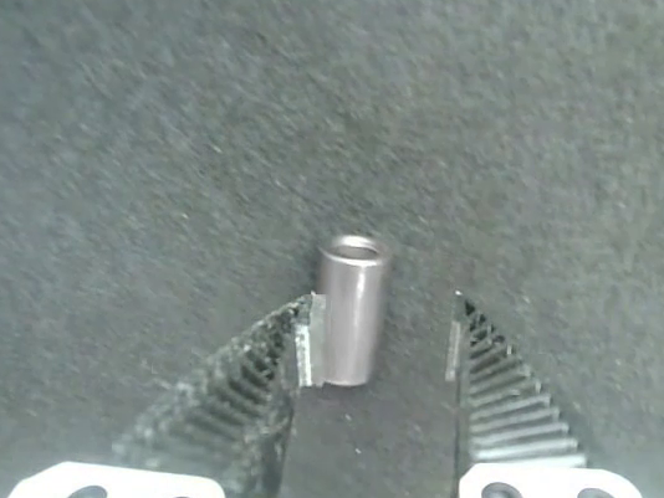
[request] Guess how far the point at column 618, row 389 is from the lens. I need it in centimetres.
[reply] 16.4 cm
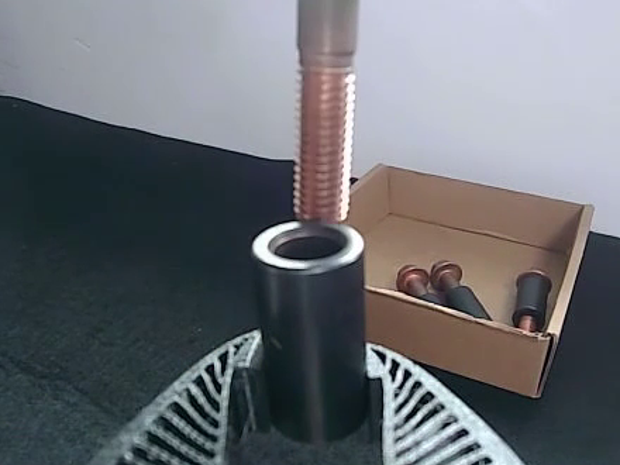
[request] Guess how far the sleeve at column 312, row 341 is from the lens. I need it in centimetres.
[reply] 11.2 cm
